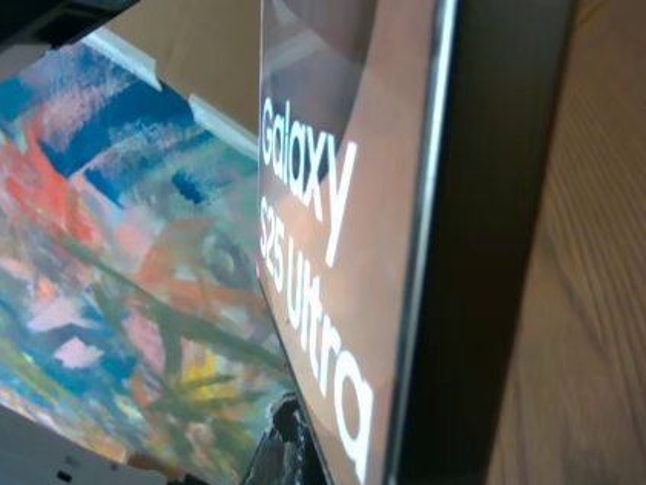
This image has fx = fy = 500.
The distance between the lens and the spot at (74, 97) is 30 inches.
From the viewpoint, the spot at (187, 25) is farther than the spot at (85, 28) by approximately 19 inches.
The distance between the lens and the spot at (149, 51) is 28 inches.
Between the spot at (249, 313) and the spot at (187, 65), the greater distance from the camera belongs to the spot at (249, 313).
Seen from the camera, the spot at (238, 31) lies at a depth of 26 inches.
